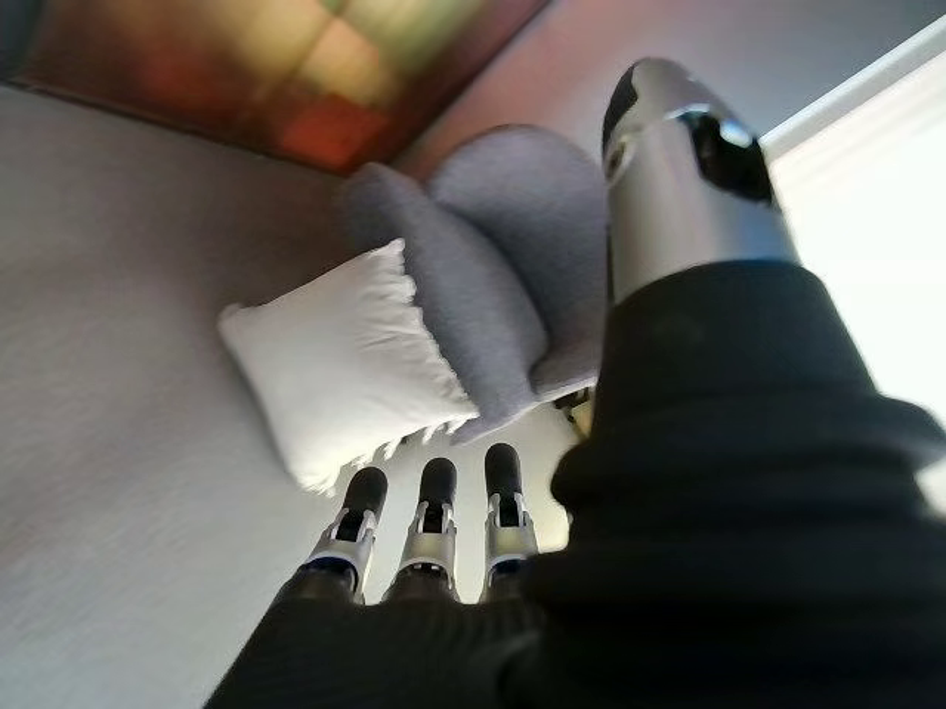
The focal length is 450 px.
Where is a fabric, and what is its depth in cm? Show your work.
Pixel: (481, 316)
Edges: (384, 166), (517, 415)
Size in the image = √((517 - 384)² + (415 - 166)²) = 282 px
True size ≈ 60.8 cm
Depth = focal length × true size / size in the image = 450 × 60.8 / 282 = 97.0 cm
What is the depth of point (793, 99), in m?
1.304
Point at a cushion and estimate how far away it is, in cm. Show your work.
Pixel: (343, 365)
Edges: (262, 405), (427, 333)
Size in the image = √((427 - 262)² + (405 - 333)²) = 180 px
True size ≈ 33.7 cm
Depth = focal length × true size / size in the image = 450 × 33.7 / 180 = 84.3 cm
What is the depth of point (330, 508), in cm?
91.4
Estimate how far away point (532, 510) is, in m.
1.651
